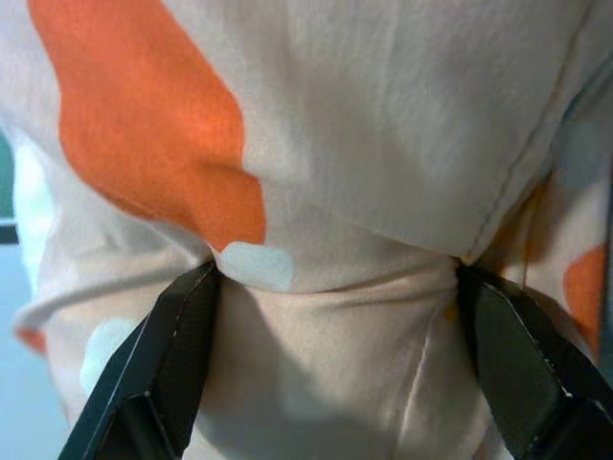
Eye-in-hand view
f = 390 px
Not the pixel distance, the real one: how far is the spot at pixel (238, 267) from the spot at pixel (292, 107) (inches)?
Roughly 1.6in.
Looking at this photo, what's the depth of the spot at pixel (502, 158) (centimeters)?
Roughly 7.5cm.
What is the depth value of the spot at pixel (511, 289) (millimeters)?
Roughly 87mm.
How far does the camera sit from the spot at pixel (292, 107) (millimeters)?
Roughly 61mm.
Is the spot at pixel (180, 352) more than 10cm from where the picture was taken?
No.
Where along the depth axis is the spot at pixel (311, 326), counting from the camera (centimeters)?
Roughly 8.9cm.
